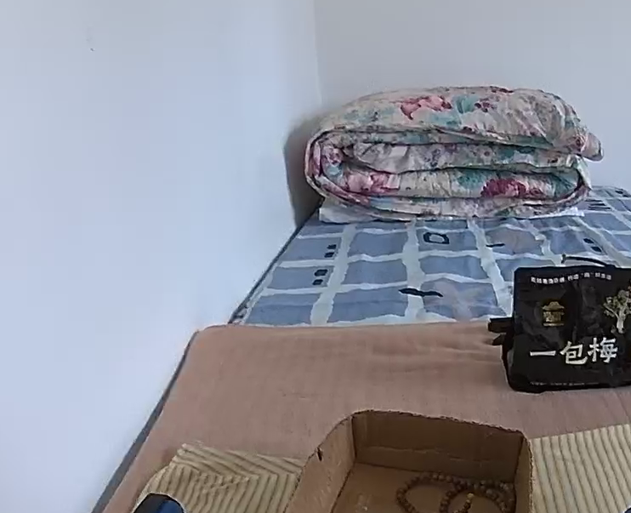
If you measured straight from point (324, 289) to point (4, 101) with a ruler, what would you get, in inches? 26.0 in.
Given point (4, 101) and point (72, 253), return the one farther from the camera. Point (72, 253).
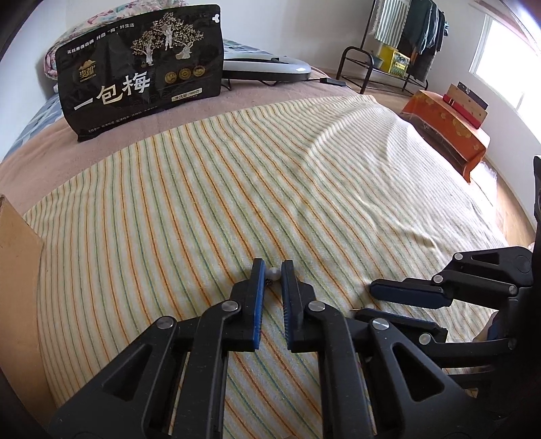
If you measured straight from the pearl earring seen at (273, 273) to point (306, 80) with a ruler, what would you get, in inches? 15.6 in.
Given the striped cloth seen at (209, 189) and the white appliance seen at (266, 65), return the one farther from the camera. The white appliance.
